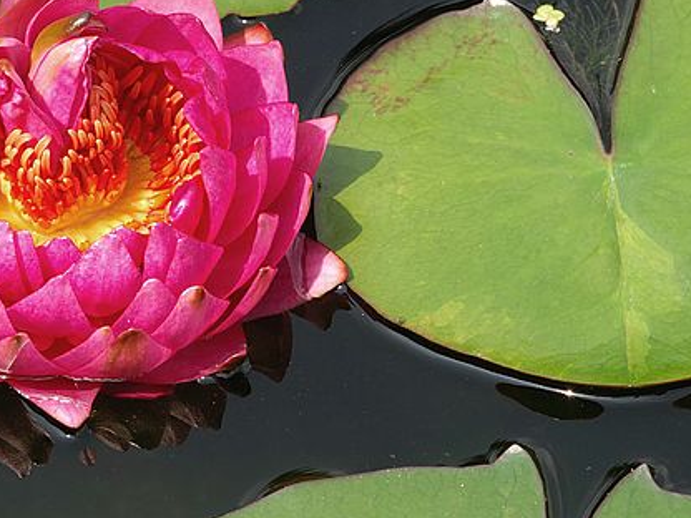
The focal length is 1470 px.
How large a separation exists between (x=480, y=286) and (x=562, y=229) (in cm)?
20

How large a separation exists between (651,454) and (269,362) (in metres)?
0.77

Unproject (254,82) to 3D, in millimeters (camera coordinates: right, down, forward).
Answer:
(-175, -342, 2834)

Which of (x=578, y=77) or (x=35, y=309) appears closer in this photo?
(x=35, y=309)

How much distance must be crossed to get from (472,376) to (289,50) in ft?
2.77

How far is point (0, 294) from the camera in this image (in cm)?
261

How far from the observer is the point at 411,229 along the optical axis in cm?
296

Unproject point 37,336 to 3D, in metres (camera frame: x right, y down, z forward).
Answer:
(-0.55, 0.14, 2.65)

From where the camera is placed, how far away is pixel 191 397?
2.97 m

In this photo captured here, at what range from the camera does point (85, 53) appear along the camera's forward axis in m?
2.65

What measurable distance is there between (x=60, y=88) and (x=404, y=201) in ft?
2.42

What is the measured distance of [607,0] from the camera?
3.32 metres

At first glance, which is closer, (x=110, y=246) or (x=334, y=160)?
(x=110, y=246)

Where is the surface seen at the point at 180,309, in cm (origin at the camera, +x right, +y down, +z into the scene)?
(-29, 9, 259)

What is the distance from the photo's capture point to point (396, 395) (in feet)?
9.65

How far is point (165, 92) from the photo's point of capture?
2.89 metres

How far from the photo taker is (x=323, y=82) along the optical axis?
3.20m

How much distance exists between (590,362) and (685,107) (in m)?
0.59

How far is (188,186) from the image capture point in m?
2.63

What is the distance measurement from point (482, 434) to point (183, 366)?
60 centimetres
